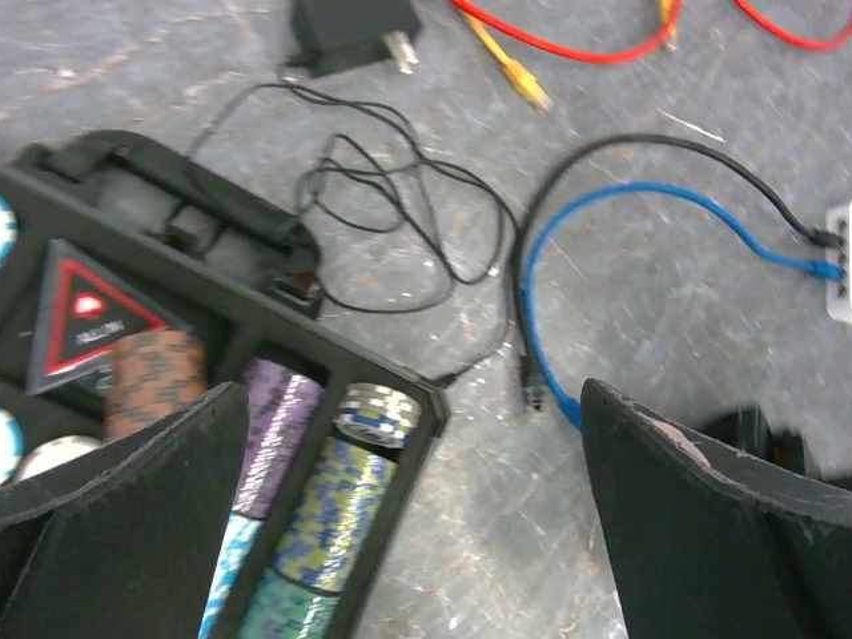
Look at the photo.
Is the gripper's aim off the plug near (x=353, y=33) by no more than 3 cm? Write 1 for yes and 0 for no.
0
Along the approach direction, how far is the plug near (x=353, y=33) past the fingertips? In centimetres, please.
~27.2 cm
